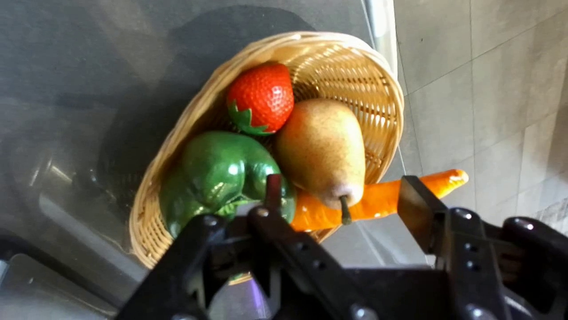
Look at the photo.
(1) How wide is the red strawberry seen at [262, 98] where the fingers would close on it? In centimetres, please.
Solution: approximately 4.1cm
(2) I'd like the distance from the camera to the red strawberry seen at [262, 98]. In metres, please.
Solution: approximately 0.188m
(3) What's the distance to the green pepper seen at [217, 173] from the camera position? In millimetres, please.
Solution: approximately 178mm
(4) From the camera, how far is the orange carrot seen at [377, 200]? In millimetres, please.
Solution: approximately 212mm
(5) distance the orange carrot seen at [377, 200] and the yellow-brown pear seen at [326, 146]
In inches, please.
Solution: approximately 2.0in
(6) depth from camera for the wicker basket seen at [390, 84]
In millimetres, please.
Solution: approximately 201mm
